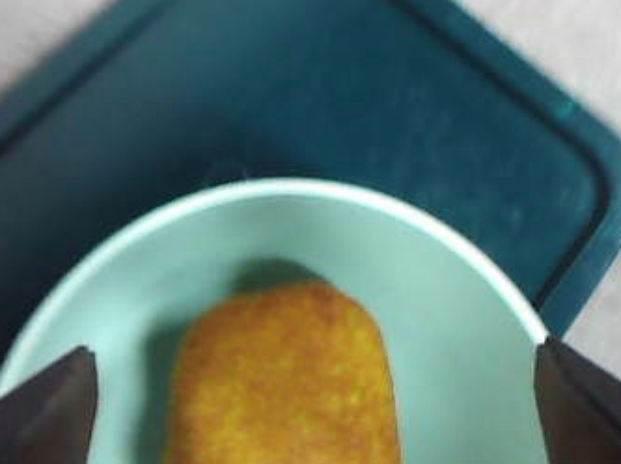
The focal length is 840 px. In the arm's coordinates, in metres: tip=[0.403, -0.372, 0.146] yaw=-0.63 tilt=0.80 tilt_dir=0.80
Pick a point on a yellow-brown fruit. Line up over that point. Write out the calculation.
Yellow-brown fruit: at (282, 444)
Where the gripper would land: (283, 429)
Offset right in the image ≈ 0.000 m
Offset up in the image ≈ -0.004 m
Image right, in the arm's axes = (cos(yaw), sin(yaw)) = (cos(-0.63), sin(-0.63)) = (0.808, -0.589)
Image up, in the arm's axes = (-sin(yaw), cos(yaw)) = (0.589, 0.808)
Move = offset right × image right + offset up × image up = 0.000 × (0.808, -0.589) + (-0.004) × (0.589, 0.808) = (-0.002, -0.003) m
Target = tip + move = (0.403, -0.372) + (-0.002, -0.003) = (0.401, -0.375) m
Distance to move = √((-0.002)² + (-0.003)²) = 0.004 m
Already lined up (within 0.02 m)? 0.004 < 0.02, so yes
